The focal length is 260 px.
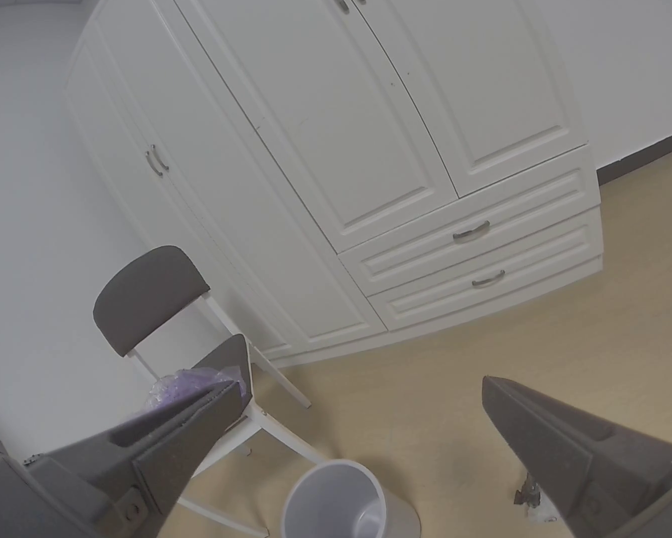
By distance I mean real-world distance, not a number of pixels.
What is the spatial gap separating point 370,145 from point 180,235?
0.797 metres

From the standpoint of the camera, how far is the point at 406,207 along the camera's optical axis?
68.1 centimetres

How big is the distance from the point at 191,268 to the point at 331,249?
1.424 feet

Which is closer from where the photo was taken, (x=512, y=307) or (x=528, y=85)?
(x=528, y=85)

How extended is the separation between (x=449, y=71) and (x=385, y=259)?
53.9cm

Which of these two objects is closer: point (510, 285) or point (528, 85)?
point (528, 85)

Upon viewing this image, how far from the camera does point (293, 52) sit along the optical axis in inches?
20.68

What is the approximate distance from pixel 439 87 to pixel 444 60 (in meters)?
0.068

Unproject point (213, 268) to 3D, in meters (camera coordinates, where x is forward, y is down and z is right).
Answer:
(0.996, 0.001, -0.488)

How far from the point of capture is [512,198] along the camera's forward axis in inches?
22.94

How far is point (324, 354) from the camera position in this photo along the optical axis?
112.6 cm

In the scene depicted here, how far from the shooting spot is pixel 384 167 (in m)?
0.639

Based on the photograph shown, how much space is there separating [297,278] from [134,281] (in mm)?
529

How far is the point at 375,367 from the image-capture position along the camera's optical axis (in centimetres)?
95.6

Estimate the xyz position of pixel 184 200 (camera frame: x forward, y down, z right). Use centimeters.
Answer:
(85.1, -23.9, -54.8)

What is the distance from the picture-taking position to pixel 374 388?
0.871m

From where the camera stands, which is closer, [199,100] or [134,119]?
[199,100]

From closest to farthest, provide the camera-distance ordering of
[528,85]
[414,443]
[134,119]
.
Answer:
[528,85] < [414,443] < [134,119]

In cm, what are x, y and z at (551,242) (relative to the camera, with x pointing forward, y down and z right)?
(61.3, -7.0, 63.1)

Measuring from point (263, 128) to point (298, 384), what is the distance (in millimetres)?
1017

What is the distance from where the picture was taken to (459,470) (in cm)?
49.5

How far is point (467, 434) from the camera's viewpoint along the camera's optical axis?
557 mm

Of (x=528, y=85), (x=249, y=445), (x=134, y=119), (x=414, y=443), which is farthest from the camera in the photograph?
(x=249, y=445)
